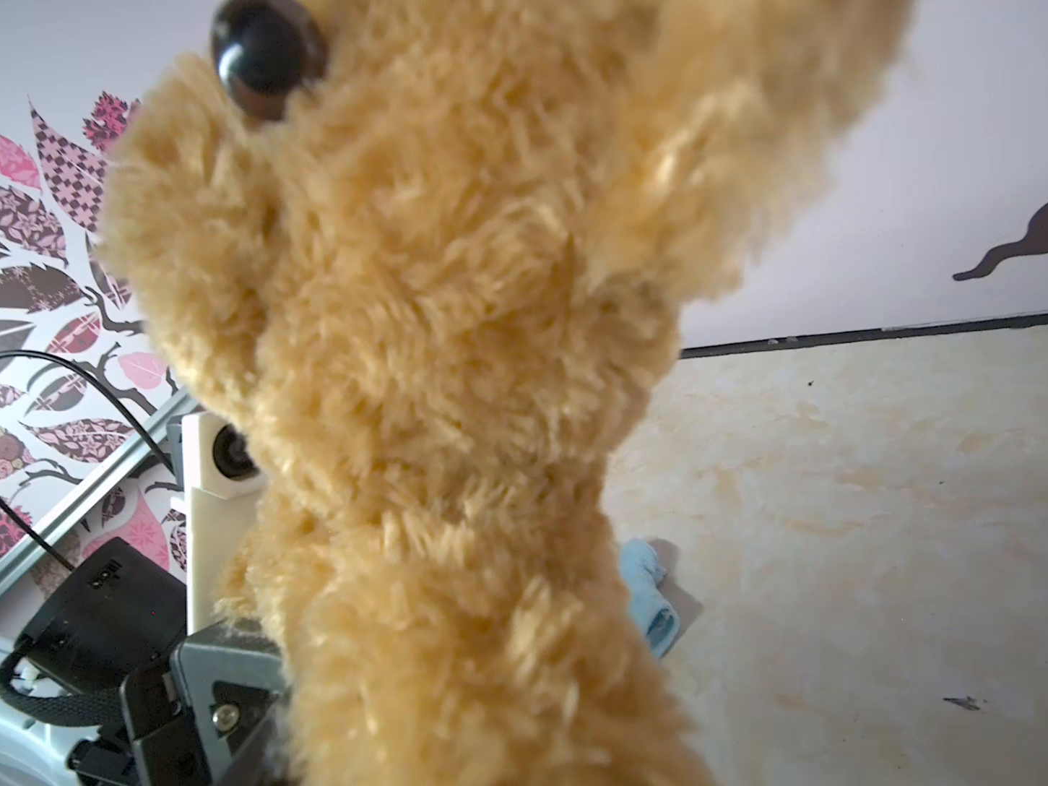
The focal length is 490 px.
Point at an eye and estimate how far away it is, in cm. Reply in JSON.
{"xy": [268, 43], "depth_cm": 6.2}
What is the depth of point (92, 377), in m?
0.639
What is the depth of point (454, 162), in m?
0.061
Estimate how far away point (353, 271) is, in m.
0.067
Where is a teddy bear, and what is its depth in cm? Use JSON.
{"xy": [432, 200], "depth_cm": 6.2}
